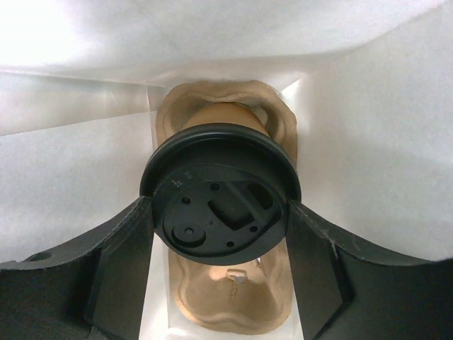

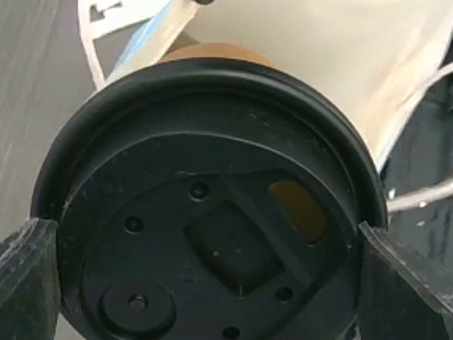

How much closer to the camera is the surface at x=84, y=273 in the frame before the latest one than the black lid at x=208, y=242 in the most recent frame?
7.1 cm.
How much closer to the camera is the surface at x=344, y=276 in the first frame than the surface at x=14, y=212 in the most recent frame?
45.3 cm.
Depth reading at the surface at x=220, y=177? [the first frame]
13.1 cm.
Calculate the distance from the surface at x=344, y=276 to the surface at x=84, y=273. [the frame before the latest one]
7.1 cm.
